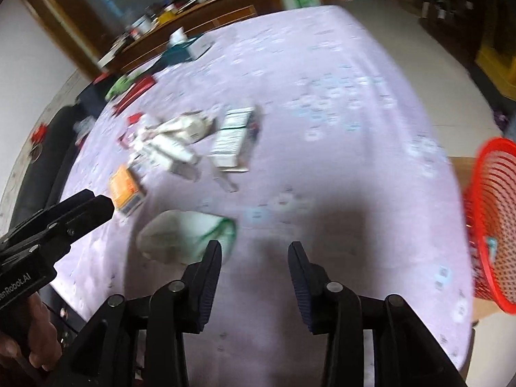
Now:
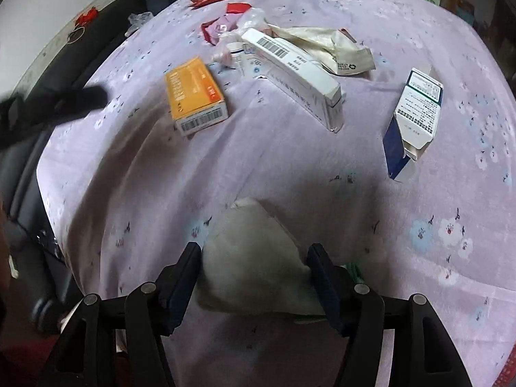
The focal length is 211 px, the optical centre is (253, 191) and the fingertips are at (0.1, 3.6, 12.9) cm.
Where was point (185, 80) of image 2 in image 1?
[118, 184]
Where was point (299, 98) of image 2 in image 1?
[176, 170]
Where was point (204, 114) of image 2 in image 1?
[131, 201]
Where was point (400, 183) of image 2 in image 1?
[235, 191]
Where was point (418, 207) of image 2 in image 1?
[250, 200]
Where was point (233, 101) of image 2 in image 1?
[145, 186]
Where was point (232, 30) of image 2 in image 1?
[135, 138]
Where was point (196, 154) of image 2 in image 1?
[135, 224]
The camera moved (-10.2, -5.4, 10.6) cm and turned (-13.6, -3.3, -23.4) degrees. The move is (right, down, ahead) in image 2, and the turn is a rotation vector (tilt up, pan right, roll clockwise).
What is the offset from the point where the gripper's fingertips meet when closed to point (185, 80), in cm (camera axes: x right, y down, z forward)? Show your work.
Match in image 1: (118, 184)
Lens distortion: too large to triangulate
Depth ≈ 18.5 cm
Right of the camera ≈ -7.0 cm
Down from the camera ≈ -11.3 cm
From the fingertips = (right, down, depth) − fingertips = (-7.0, -11.3, 18.5) − (0.1, 3.6, 12.9) = (-7.1, -14.9, 5.6) cm
If I closed now, would that point be between the fingertips? no
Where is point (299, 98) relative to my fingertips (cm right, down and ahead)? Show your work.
Match in image 1: (176, 170)
Lens distortion: too large to triangulate
Depth ≈ 16.1 cm
Right of the camera ≈ 3.8 cm
Down from the camera ≈ -7.8 cm
From the fingertips = (right, down, depth) − fingertips = (3.8, -7.8, 16.1) − (0.1, 3.6, 12.9) = (3.7, -11.4, 3.2) cm
If I closed now, would that point be between the fingertips? no
